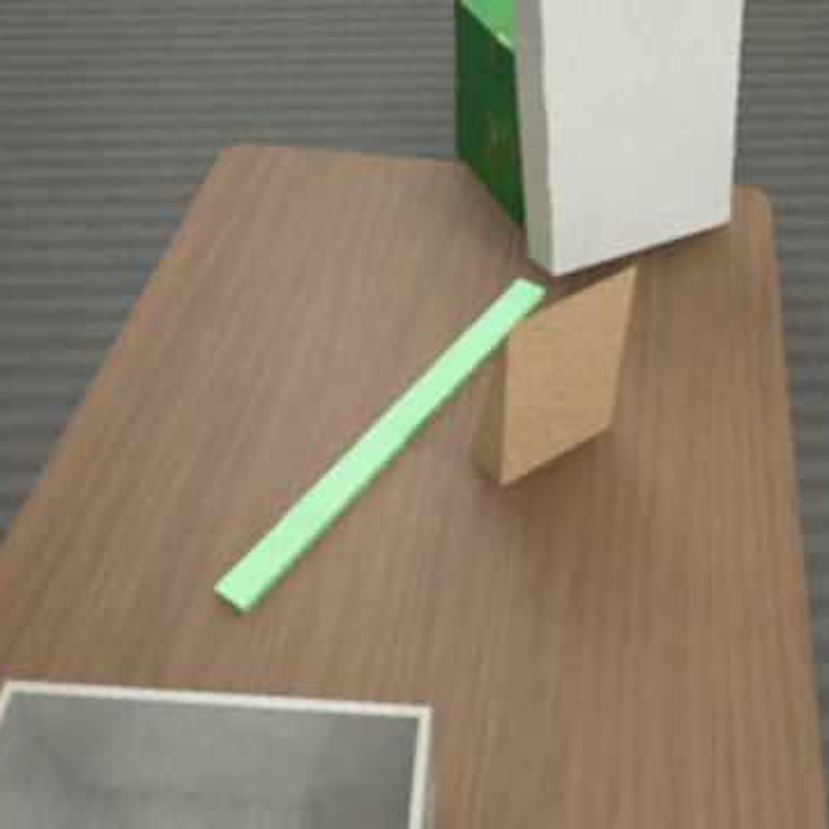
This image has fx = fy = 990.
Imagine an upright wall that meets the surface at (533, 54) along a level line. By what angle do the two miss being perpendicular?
89°
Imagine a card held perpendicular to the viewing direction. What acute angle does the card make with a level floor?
42°
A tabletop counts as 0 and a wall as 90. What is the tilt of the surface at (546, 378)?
90°
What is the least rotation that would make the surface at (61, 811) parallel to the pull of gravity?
2°
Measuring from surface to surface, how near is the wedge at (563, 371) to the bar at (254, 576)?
2.4 centimetres
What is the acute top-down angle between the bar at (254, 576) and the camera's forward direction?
38°
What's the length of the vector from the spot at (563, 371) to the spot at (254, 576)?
13.4 centimetres
